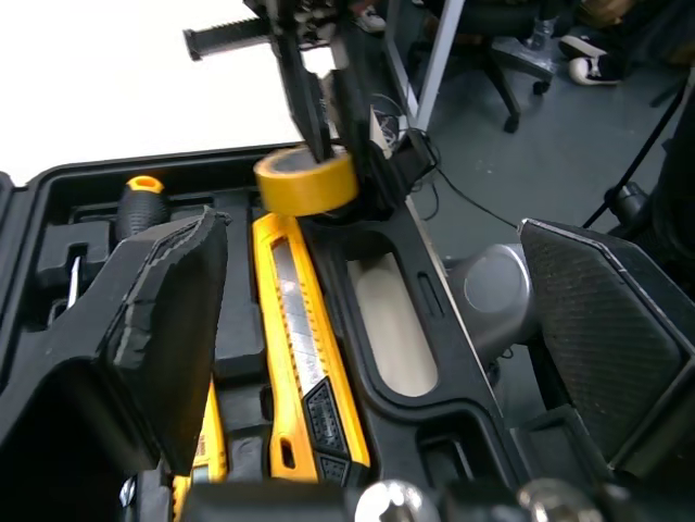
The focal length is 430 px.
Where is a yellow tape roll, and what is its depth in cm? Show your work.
Pixel: (298, 187)
Edges: (259, 188), (354, 173)
Apparent size = sqrt((354 - 259)^2 + (188 - 173)^2) = 96 px
True size: about 4.9 cm
Distance from the camera = focal length * true size / apparent size = 430 * 4.9 / 96 = 21.9 cm
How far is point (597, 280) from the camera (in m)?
0.07
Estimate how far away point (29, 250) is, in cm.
21.3
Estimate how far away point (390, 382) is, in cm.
19.2
